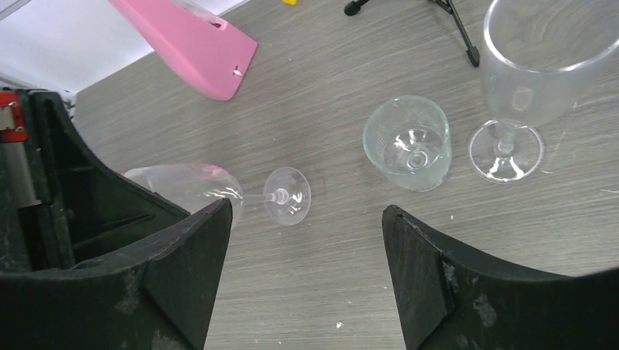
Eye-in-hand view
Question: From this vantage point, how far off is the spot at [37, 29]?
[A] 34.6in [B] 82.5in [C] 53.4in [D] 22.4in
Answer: D

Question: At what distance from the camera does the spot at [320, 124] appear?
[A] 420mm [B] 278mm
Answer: A

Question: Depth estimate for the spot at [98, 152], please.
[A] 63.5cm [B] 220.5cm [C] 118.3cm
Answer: A

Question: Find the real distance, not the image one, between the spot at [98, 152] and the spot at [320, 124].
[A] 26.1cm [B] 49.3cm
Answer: B

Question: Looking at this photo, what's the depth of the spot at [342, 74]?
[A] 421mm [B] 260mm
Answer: A

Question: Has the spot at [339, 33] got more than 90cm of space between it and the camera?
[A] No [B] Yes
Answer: A

